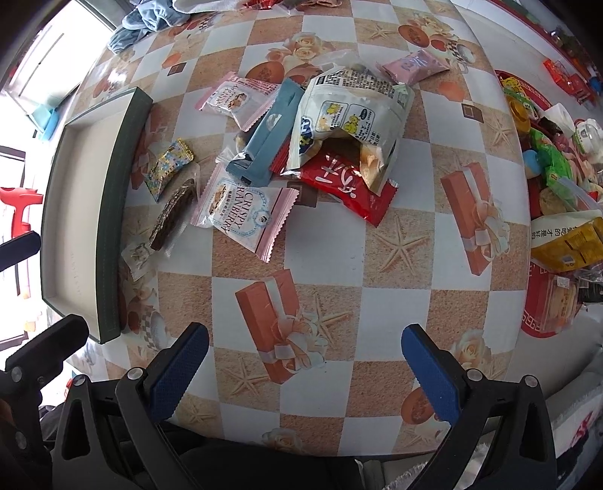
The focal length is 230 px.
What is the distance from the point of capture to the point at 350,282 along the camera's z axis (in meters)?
0.180

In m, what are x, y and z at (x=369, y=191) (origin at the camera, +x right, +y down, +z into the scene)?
(0.048, -0.049, 0.162)

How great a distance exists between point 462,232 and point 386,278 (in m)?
0.083

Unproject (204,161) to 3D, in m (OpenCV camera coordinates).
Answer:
(-0.091, -0.088, 0.186)

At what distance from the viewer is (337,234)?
0.589 feet

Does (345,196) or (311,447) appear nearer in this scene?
(345,196)

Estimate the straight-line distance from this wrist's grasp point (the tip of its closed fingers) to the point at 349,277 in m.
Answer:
0.065

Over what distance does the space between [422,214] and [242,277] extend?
0.521ft

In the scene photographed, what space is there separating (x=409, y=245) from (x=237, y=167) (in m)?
0.151

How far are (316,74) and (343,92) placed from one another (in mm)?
88

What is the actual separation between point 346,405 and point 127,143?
0.346 m

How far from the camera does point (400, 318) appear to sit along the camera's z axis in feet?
0.583

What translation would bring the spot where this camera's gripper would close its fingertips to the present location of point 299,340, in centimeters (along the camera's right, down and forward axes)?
(-0.5, 3.2, 5.6)

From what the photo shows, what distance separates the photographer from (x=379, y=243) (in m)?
0.177

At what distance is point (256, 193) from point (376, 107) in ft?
0.337

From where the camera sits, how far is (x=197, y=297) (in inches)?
7.50

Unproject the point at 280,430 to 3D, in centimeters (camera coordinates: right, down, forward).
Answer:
(-2.4, 17.5, 18.8)

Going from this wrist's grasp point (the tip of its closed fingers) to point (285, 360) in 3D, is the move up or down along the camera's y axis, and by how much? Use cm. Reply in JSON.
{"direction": "down", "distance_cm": 5.2}

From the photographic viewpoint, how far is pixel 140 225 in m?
0.194

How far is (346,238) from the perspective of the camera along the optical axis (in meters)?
0.179

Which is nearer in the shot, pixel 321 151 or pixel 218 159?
pixel 321 151

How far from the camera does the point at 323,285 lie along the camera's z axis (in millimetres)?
182

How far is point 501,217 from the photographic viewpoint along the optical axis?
0.521 feet

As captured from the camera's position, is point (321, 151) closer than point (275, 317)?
Yes

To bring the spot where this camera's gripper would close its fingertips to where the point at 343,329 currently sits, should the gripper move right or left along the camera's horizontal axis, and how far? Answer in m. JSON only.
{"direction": "right", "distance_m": 0.031}
